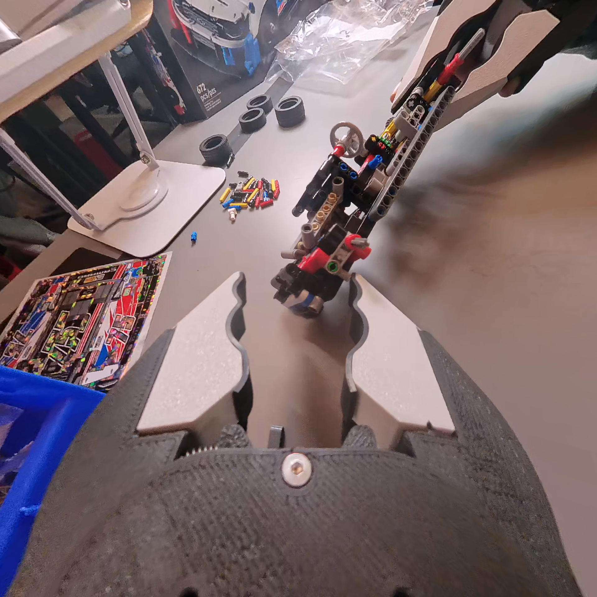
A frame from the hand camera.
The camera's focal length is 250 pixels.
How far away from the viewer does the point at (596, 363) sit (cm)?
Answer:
15 cm
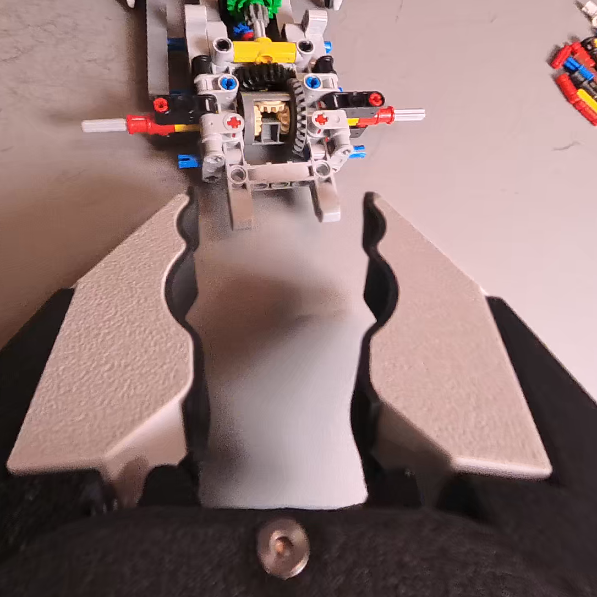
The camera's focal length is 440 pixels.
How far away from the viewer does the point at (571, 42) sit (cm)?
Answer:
22 cm
